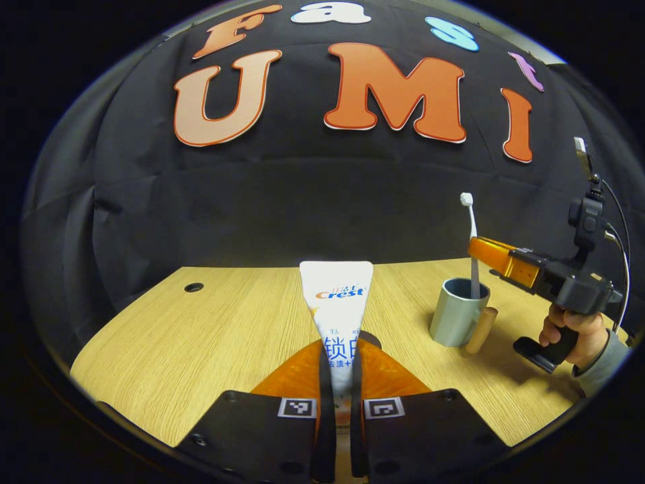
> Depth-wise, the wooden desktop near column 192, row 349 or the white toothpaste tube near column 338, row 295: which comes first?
The white toothpaste tube.
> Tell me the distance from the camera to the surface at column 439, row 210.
Approximately 53.8 cm.
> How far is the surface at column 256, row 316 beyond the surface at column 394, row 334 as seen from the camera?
Approximately 6.1 cm.
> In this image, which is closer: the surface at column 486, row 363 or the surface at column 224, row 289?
The surface at column 486, row 363.
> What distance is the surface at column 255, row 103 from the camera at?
Approximately 39.3 cm.
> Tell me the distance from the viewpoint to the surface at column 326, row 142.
Approximately 45.3 cm.
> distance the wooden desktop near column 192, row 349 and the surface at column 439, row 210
Approximately 68.8 cm.
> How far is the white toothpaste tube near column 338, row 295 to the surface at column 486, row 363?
Approximately 31.5 cm.
